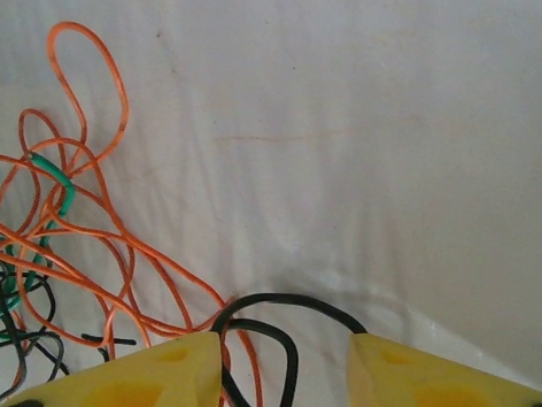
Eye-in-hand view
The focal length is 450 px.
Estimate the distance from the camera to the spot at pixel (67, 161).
Looks like 0.168 m.
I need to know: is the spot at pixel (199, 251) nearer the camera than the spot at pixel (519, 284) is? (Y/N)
N
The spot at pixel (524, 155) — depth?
Depth: 0.085 m.
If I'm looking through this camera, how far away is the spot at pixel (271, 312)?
Maybe 0.128 m.
